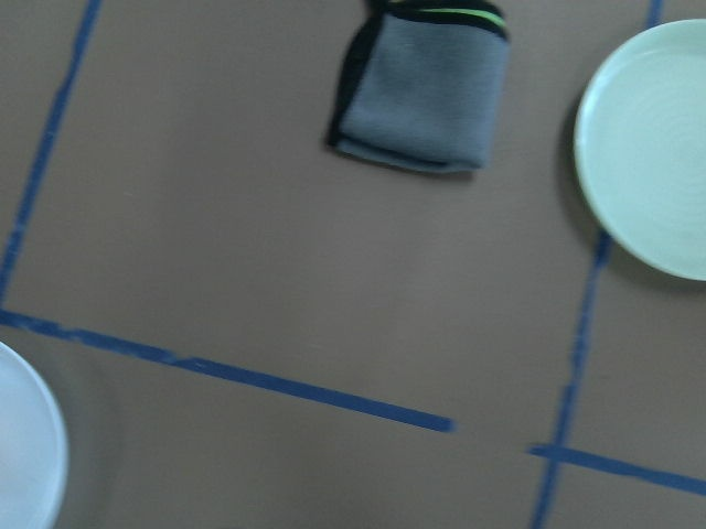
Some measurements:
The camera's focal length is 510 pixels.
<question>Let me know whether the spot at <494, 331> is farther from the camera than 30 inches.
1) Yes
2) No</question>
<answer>2</answer>
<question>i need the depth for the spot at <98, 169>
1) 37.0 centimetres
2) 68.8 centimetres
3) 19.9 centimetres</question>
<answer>1</answer>
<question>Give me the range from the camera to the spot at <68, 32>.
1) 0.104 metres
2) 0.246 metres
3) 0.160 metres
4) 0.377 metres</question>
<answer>4</answer>
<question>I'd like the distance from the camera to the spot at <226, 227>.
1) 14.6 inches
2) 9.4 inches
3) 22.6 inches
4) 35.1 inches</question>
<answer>1</answer>
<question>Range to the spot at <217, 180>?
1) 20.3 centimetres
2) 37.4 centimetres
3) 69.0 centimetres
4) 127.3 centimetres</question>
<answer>2</answer>
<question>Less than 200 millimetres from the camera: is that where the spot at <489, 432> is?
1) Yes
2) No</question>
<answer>2</answer>
